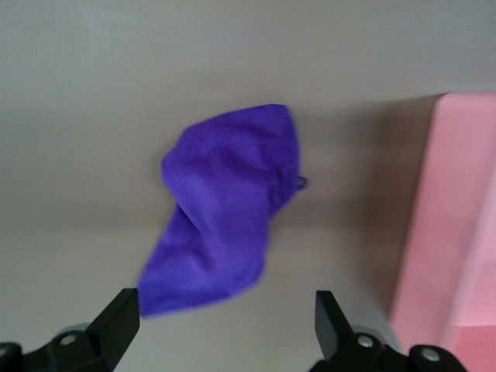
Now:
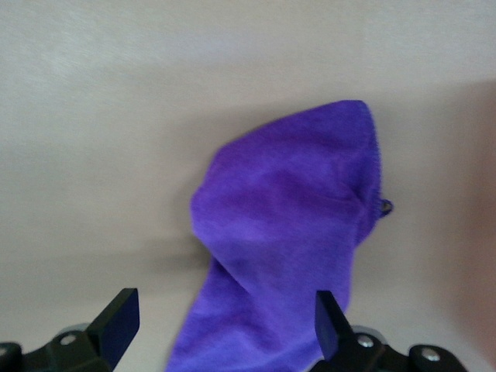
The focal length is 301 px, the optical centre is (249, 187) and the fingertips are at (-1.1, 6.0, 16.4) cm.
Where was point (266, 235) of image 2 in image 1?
[208, 188]
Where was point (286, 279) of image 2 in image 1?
[221, 221]
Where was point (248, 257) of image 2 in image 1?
[198, 204]
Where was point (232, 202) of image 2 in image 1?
[187, 164]
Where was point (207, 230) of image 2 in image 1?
[171, 181]
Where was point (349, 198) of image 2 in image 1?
[270, 172]
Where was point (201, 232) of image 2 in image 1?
[167, 182]
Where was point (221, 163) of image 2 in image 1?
[184, 137]
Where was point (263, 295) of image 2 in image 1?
[208, 233]
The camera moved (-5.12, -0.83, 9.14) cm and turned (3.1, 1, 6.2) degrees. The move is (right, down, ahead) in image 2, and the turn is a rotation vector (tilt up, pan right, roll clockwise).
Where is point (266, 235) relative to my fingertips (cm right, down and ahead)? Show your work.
Same point in image 1: (208, 188)
Lens distortion: small
Without the rotation = (208, 188) rotated by (-3.1, -1, -6.2) degrees = (204, 209)
Parallax in x = 204 - 266 = -62 px
Pixels from centre = 204 - 249 = -45 px
Depth = (focal length * move right - pixels from centre * move ahead) / parallax = (301 * (-5.12) - (-45) * 9.14) / (-62) = (-1541.12 - (-411.3)) / (-62) = -1129.82 / (-62) = 18.2 cm
Right of the camera = (x - centre x) * depth / focal length = (266 - 249) * 18.2 / 301 = 1.0 cm
Down from the camera = (y - centre y) * depth / focal length = (235 - 187) * 18.2 / 301 = 2.9 cm
Offset = (right, down, depth) - fingertips = (1.0, 2.9, 18.2) - (-1.1, 6.0, 16.4) = (2.1, -3.1, 1.8) cm
Would the fingertips close on that exact spot? no
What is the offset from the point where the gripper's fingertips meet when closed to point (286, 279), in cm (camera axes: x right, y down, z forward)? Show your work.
Same point in image 1: (221, 221)
Lens distortion: small
Without the rotation = (221, 221) rotated by (-3.1, -1, -6.2) degrees = (220, 241)
Parallax in x = 220 - 286 = -66 px
Pixels from centre = 220 - 249 = -29 px
Depth = (focal length * move right - pixels from centre * move ahead) / parallax = (301 * (-5.12) - (-29) * 9.14) / (-66) = (-1541.12 - (-265.06)) / (-66) = -1276.06 / (-66) = 19.3 cm
Right of the camera = (x - centre x) * depth / focal length = (286 - 249) * 19.3 / 301 = 2.4 cm
Down from the camera = (y - centre y) * depth / focal length = (279 - 187) * 19.3 / 301 = 5.9 cm
Offset = (right, down, depth) - fingertips = (2.4, 5.9, 19.3) - (-1.1, 6.0, 16.4) = (3.5, -0.1, 2.9) cm
Would the fingertips close on that exact spot? no
